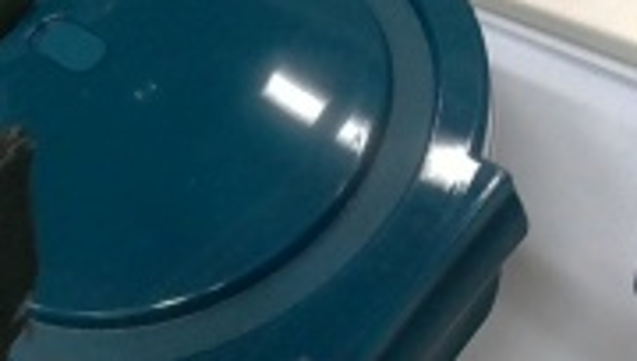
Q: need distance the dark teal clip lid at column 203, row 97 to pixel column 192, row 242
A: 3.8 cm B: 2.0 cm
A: A
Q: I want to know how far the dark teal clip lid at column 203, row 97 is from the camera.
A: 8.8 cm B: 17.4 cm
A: B
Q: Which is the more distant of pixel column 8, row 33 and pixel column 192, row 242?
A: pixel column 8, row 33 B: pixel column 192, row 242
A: A
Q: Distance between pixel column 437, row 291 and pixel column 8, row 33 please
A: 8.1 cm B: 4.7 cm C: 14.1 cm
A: C
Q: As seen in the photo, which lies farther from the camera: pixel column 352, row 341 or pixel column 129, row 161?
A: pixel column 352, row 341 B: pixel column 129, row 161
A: B
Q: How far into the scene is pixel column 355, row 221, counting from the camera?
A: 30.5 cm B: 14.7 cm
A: B
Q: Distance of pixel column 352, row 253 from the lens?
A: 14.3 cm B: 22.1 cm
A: A
